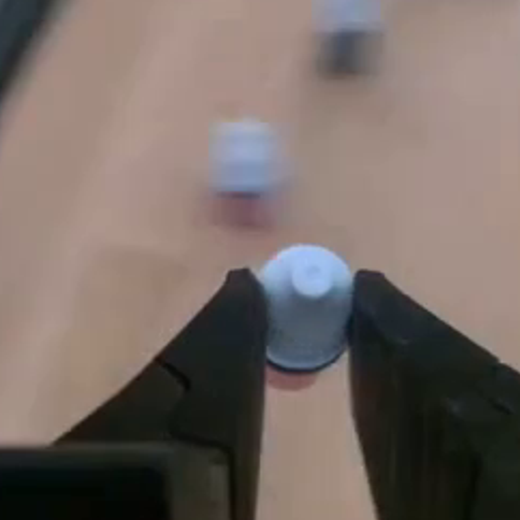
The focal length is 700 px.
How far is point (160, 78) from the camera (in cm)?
27.8
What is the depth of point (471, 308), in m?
0.220
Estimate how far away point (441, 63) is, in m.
0.270
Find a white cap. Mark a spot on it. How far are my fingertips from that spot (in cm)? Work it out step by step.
Where the fingertips would meet: pixel (308, 315), depth ≈ 10.9 cm
White cap: pixel (308, 276), depth ≈ 10.2 cm
Ahead = object depth - fingertip depth = 10.2 - 10.9 = -0.7 cm
Right of the fingertips ≈ -0.1 cm
Down from the fingertips ≈ -0.7 cm
Total distance = sqrt(ahead^2 + right^2 + down^2) = sqrt((-0.7)^2 + (-0.1)^2 + (-0.7)^2) = 1.0 cm
